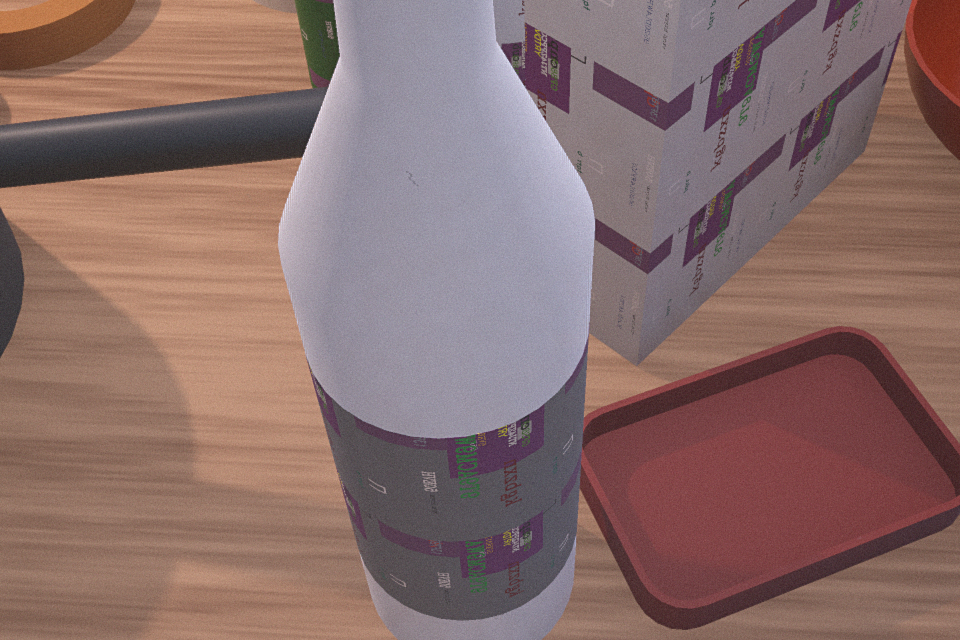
> which one closer to camera, the tray seen at x=766, y=475 or the spot at x=449, y=391?
The spot at x=449, y=391.
> which one closer to camera, the spot at x=822, y=153 or the spot at x=566, y=406?
The spot at x=566, y=406.
> which one closer to camera, the spot at x=33, y=592 or the spot at x=445, y=582?
The spot at x=445, y=582.
> What is the direct line distance between the spot at x=566, y=406 and the tray seen at x=766, y=475? Give it in m.
~0.167 m.
> What is the depth value of the spot at x=679, y=458? Give it in m.
~0.441 m.
> What's the z-distance of the spot at x=702, y=146 from the camera? Give it in m.
~0.397 m.
> What is the true 3D distance from the spot at x=702, y=146 to the spot at x=33, y=592? Give it in m.
~0.292 m.
